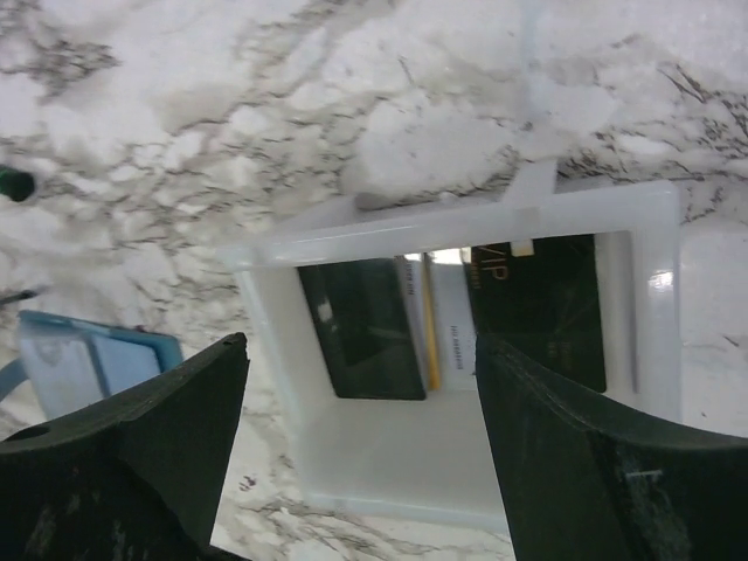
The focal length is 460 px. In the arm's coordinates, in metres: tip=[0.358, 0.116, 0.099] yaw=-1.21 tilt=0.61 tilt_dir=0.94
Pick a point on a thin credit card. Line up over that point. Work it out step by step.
Thin credit card: pixel (533, 295)
Going straight down, the gripper lands at: (424, 270)
Offset right in the picture ≈ 0.049 m
Offset up in the picture ≈ -0.005 m
Picture right, in the arm's axes = (cos(yaw), sin(yaw)) = (cos(-1.21), sin(-1.21)) = (0.353, -0.936)
Picture up, in the arm's axes = (-sin(yaw), cos(yaw)) = (0.936, 0.353)
Move = offset right × picture right + offset up × picture up = 0.049 × (0.353, -0.936) + (-0.005) × (0.936, 0.353) = (0.013, -0.048) m
Goal = tip + move = (0.358, 0.116) + (0.013, -0.048) = (0.371, 0.068) m
Length of the move = √(0.013² + (-0.048)²) = 0.050 m
Lined up to begin with (within 0.02 m)? 0.050 ≥ 0.02, so no
